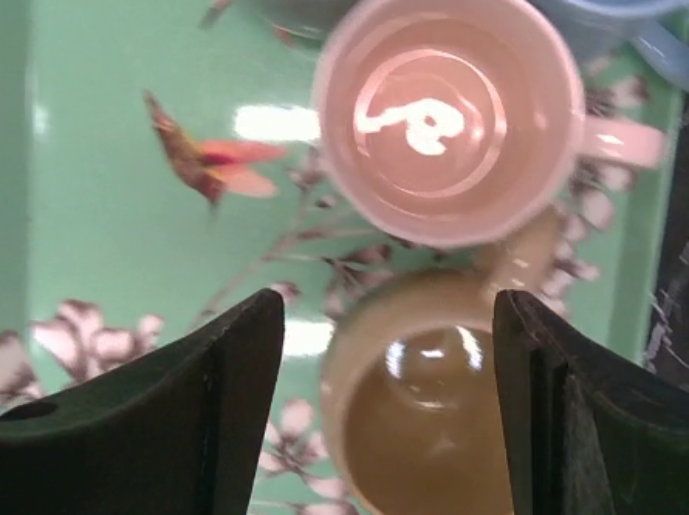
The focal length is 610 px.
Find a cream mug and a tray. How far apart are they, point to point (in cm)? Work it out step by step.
Cream mug: at (448, 90), depth ≈ 27.9 cm
Tray: at (107, 257), depth ≈ 28.7 cm
Gap across the image ≈ 17.8 cm
Depth gap = 28.7 - 27.9 = 0.8 cm
Distance = √(gap across the image² + depth gap²) = √(17.8² + 0.8²) = 17.8 cm
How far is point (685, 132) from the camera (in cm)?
30.0
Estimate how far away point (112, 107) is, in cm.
27.8
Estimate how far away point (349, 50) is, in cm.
20.0
